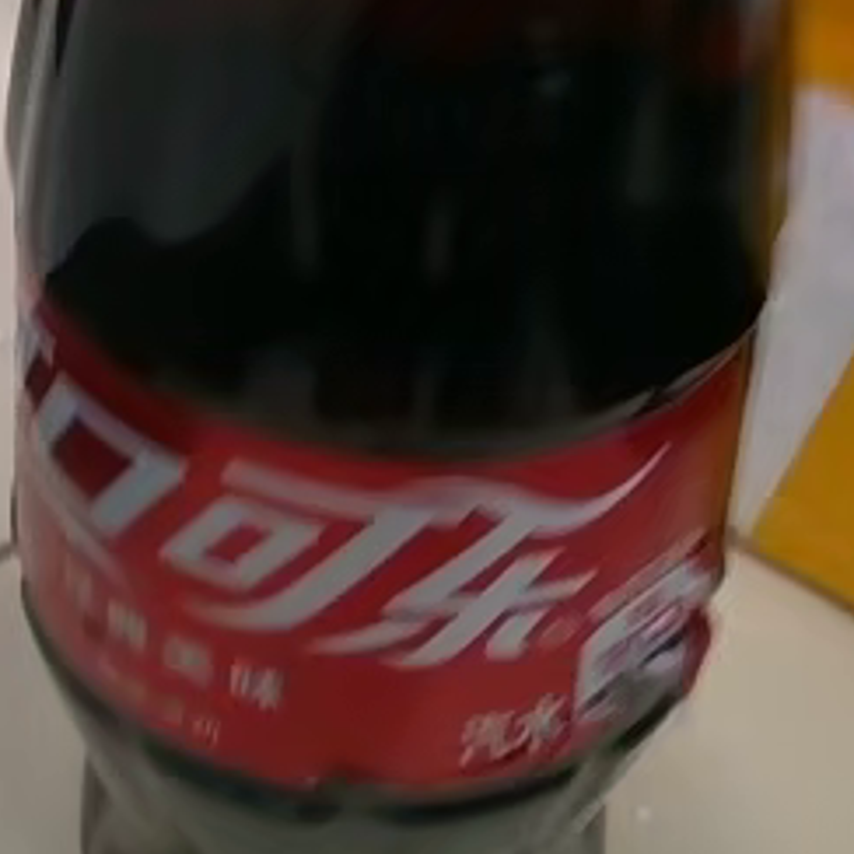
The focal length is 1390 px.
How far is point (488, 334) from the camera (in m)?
0.08
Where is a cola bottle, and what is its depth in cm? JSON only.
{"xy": [404, 78], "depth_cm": 7.5}
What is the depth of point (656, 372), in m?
0.09
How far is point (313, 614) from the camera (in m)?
0.09
